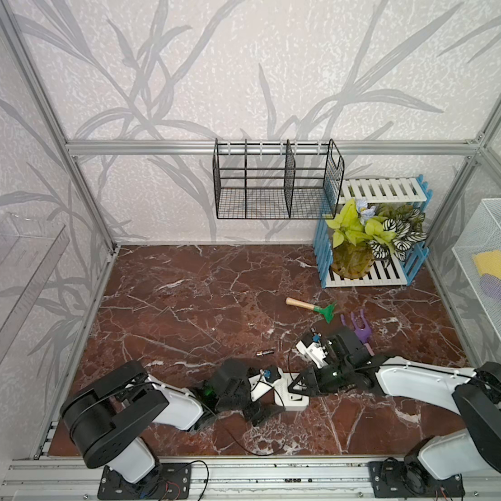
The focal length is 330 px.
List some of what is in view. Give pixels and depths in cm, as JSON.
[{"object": "green rake wooden handle", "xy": [327, 311], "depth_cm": 104.4}, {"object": "potted plant glass jar", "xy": [367, 235], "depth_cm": 91.7}, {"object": "aluminium front rail", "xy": [216, 480], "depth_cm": 76.6}, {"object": "blue white slatted crate", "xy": [400, 269], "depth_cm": 113.8}]
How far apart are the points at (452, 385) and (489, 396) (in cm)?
6.1
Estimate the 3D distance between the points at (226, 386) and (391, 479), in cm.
43.4
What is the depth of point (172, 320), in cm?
102.9
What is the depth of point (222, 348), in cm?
96.9
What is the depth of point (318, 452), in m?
0.793
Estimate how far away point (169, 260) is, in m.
1.184
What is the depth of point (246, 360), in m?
0.946
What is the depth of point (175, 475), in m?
0.753
